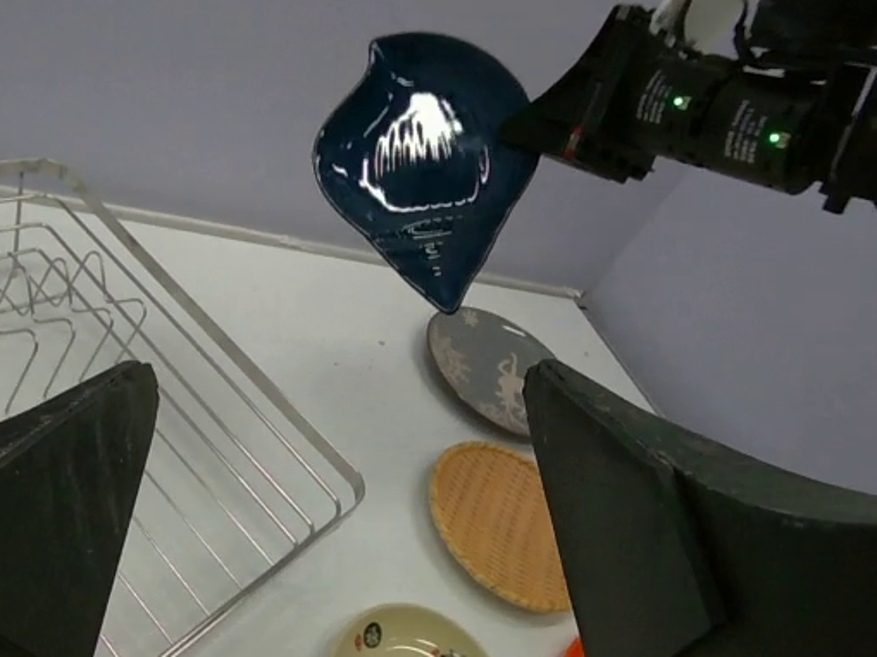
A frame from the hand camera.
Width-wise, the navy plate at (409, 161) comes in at 14.8 centimeters.
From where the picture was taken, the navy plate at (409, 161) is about 48.4 centimeters away.
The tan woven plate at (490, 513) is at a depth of 63.5 centimeters.
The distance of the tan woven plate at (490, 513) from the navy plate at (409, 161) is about 34.7 centimeters.
